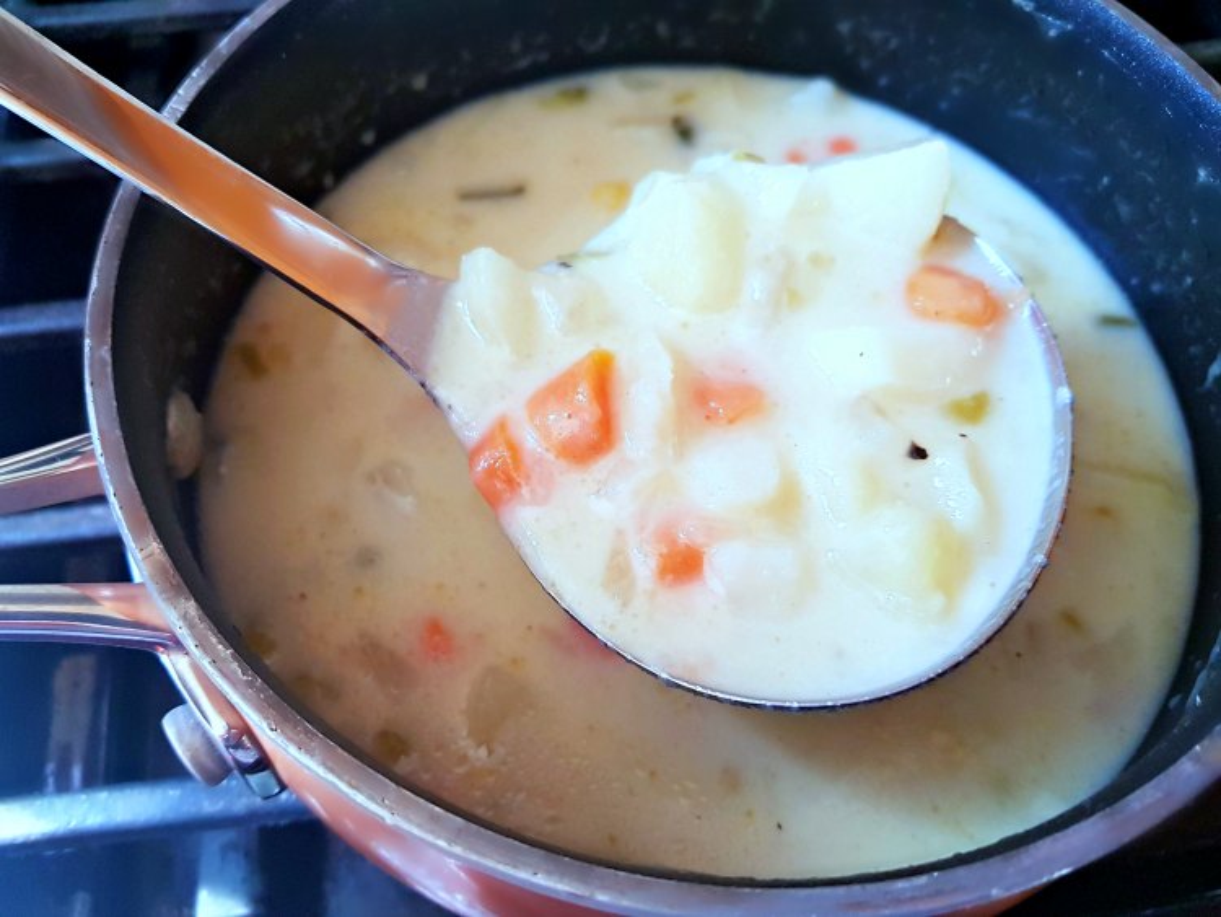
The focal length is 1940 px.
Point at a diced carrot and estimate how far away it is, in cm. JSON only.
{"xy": [577, 411], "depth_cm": 27.0}
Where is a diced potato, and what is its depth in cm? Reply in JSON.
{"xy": [896, 359], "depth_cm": 27.7}
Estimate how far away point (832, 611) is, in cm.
26.3
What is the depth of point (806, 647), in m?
0.262
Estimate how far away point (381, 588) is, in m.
0.283
